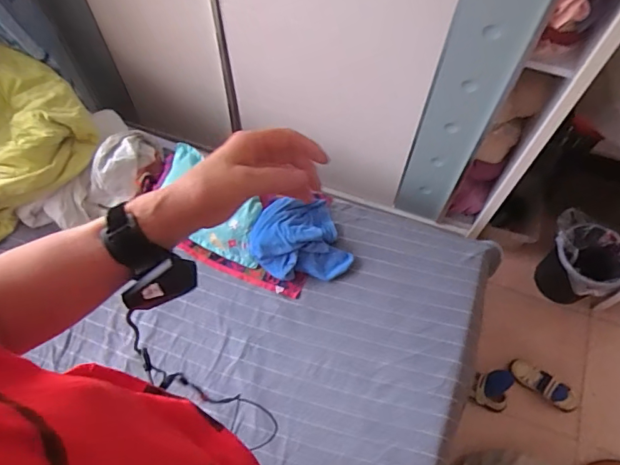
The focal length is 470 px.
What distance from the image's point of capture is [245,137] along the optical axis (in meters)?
0.425

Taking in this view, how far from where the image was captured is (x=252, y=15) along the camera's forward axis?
1.568m

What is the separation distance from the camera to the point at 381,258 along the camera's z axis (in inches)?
58.78

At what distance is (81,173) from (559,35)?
1.424m

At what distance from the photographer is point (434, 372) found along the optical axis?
1.315 meters

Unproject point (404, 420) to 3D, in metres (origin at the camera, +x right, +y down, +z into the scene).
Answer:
(0.252, 0.505, 1.254)

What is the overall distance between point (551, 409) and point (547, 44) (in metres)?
1.241

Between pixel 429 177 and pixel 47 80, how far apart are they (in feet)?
4.320

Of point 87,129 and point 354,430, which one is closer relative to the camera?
point 354,430

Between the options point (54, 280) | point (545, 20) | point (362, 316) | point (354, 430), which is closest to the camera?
point (54, 280)

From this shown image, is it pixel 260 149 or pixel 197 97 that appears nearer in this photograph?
pixel 260 149

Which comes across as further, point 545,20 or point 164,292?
point 545,20

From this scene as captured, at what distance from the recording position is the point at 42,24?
1547 millimetres

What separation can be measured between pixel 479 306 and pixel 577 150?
926mm

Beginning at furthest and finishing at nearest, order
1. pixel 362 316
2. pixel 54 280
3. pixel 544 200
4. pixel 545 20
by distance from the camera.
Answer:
pixel 544 200 → pixel 362 316 → pixel 545 20 → pixel 54 280

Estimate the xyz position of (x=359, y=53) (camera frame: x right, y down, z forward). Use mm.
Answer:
(166, -606, 1601)

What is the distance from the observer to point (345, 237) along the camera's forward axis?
1.511 m

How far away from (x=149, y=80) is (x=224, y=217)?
5.822 feet

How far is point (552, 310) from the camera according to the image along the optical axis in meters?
1.929

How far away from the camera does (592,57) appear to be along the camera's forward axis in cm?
112.9

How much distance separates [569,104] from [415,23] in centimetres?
47.3

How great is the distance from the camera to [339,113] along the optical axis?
1.865 metres

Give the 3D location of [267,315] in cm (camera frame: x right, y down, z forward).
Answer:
(-12.8, 24.9, 139.1)
